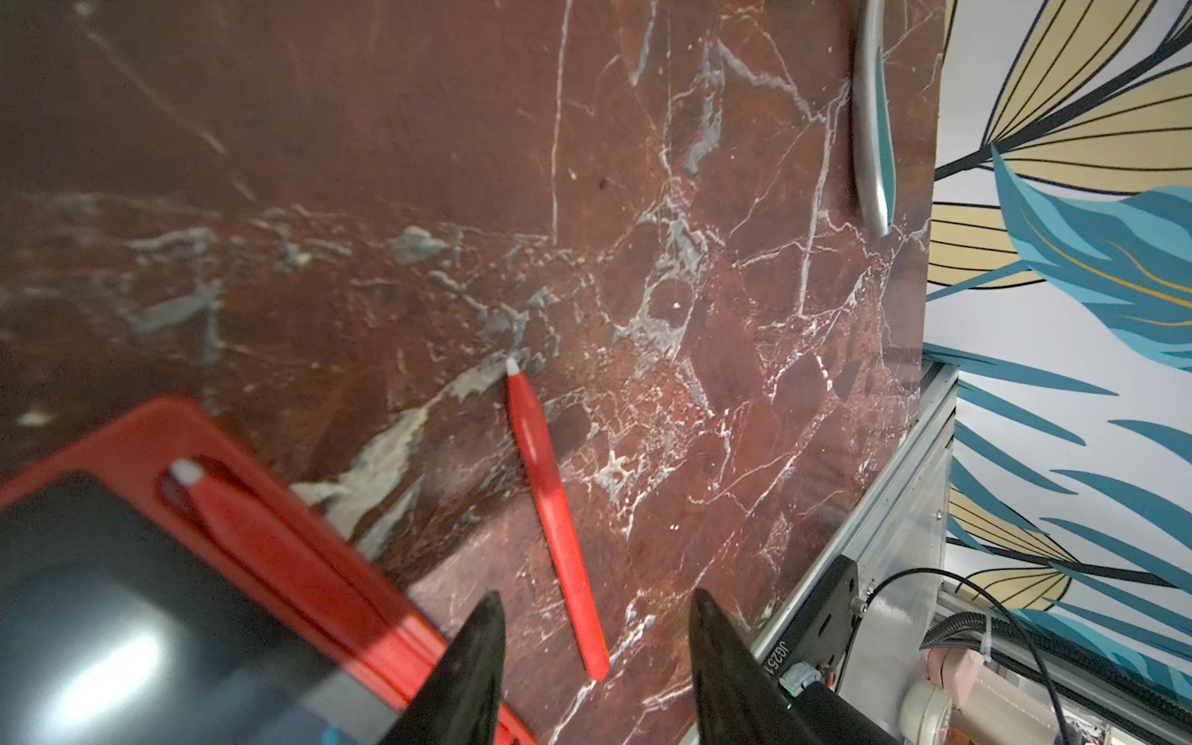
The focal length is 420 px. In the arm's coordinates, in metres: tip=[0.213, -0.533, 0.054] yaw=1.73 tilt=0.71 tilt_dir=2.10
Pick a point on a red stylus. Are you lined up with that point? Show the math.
Red stylus: at (528, 417)
Where the gripper would land, going straight down: (520, 532)
Offset right in the picture: about 0.001 m
Offset up in the picture: about 0.034 m
Picture right, in the arm's axes = (cos(yaw), sin(yaw)) = (cos(1.73), sin(1.73)) = (-0.159, 0.987)
Picture up, in the arm's axes = (-sin(yaw), cos(yaw)) = (-0.987, -0.159)
Move = offset right * picture right + offset up * picture up = 0.001 * (-0.159, 0.987) + 0.034 * (-0.987, -0.159) = (-0.034, -0.004) m
Target = tip + move = (0.213, -0.533) + (-0.034, -0.004) = (0.179, -0.537) m
Length of the move = sqrt((-0.034)^2 + (-0.004)^2) = 0.034 m
Lined up (within 0.02 m)? 0.034 >= 0.02, so no
